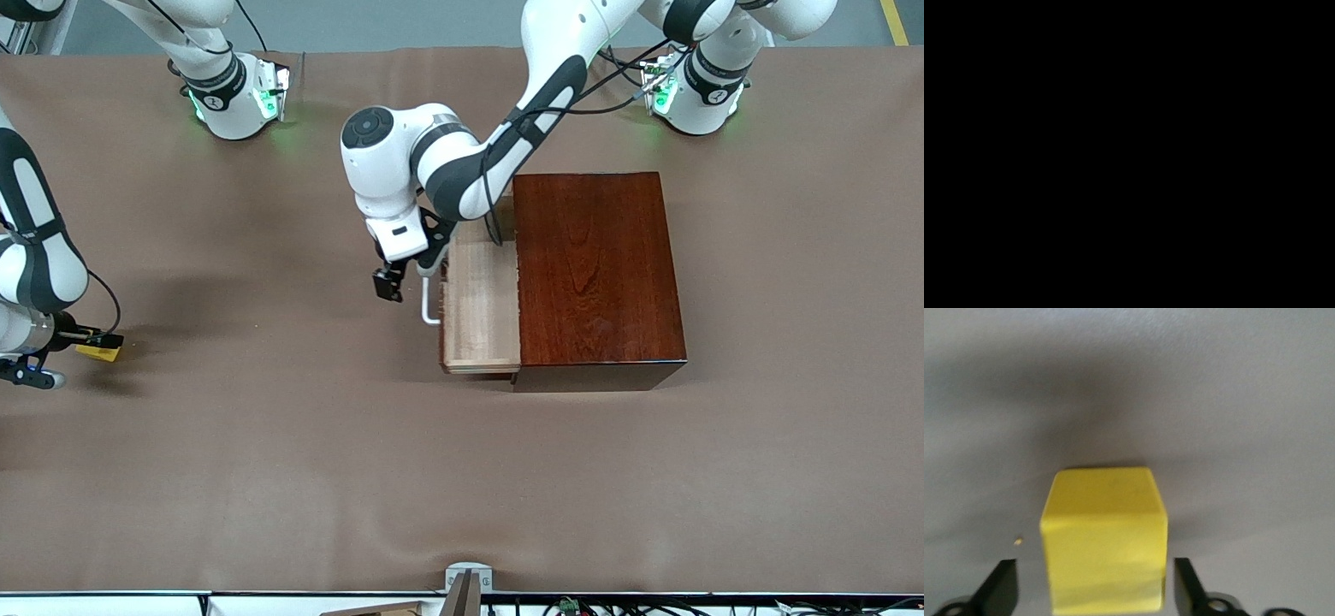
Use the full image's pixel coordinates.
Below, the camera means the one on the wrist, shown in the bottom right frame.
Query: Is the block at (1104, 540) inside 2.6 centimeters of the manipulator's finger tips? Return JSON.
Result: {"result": false}
